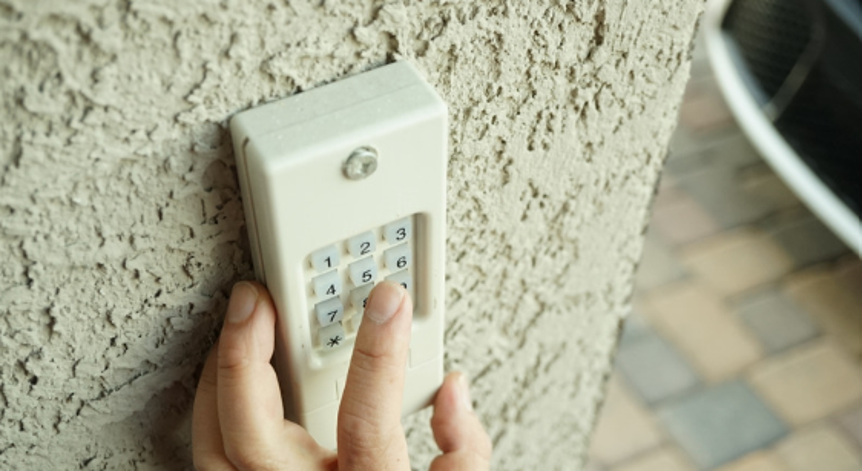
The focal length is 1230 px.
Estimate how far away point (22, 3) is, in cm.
62.4
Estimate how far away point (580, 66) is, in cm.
83.2
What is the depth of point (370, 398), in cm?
78.5
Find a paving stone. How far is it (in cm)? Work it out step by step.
Location: (736, 260)
Edge pixels: (683, 260), (792, 261)
Span in the image = sqrt((792 - 683)^2 + (261 - 260)^2) = 109 px
Actual span: about 18.0 cm
Depth = focal length * actual span / span in the image = 1230 * 18.0 / 109 = 203.1 cm
